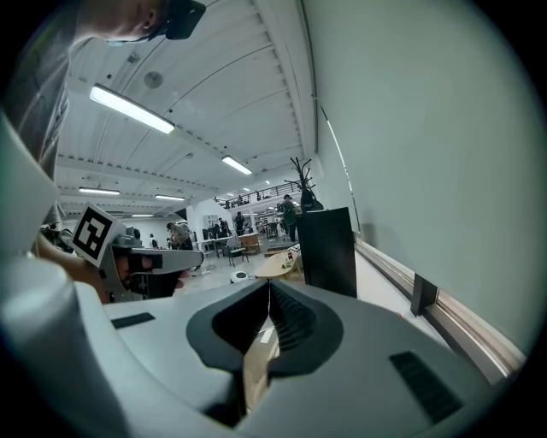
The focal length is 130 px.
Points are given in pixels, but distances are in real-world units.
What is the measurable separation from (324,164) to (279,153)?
1.559 metres

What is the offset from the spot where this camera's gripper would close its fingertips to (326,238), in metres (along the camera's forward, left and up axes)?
(0.825, -0.406, -0.105)

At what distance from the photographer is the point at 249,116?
2.035 meters

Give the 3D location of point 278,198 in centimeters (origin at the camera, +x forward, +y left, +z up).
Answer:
(480.3, -18.1, 69.3)

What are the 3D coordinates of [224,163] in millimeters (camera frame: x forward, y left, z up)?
(3538, 1454, 1589)

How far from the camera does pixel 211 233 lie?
509.1 cm

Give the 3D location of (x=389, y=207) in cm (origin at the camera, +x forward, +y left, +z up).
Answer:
(61.7, -69.1, 5.9)

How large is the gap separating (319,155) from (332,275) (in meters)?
3.083

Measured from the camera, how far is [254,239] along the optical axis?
4770 millimetres

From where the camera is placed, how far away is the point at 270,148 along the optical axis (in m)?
3.293

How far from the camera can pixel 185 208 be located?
5185mm

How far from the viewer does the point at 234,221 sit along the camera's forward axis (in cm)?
503.7

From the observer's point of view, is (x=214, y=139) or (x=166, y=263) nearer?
(x=166, y=263)

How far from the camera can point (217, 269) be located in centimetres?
346.0

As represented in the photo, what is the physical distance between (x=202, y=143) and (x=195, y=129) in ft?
1.368

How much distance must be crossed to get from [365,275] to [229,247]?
384.9 centimetres

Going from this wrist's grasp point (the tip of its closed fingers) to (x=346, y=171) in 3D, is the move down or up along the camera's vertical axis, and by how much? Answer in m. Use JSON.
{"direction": "up", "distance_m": 0.569}

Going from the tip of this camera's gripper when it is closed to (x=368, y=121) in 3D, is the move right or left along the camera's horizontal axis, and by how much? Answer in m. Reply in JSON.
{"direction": "right", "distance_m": 0.582}

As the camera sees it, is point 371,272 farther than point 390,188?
Yes

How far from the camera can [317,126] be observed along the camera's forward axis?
84.01 inches

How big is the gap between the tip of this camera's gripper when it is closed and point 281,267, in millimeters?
1667

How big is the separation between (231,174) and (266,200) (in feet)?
5.238

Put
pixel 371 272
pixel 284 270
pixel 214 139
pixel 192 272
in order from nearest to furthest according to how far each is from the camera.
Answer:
1. pixel 371 272
2. pixel 284 270
3. pixel 214 139
4. pixel 192 272

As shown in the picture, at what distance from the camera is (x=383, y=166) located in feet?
1.918

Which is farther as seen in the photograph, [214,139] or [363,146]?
[214,139]

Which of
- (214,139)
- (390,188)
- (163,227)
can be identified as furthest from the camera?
(163,227)

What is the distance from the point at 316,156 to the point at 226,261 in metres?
4.489
